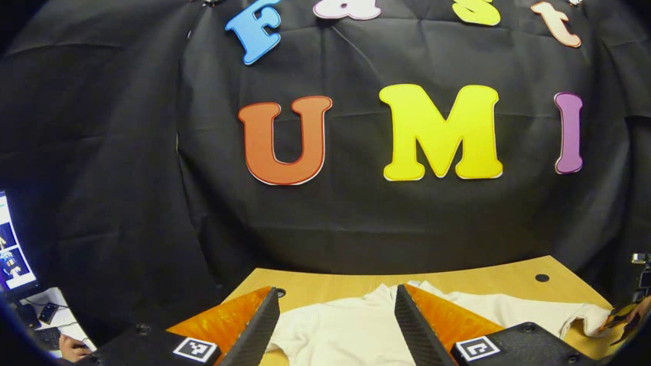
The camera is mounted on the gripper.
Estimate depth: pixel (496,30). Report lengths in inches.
19.3 inches
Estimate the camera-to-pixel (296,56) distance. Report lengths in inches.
26.7 inches
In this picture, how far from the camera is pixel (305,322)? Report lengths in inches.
19.5 inches
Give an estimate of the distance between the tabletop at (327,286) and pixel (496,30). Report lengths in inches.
42.7 inches
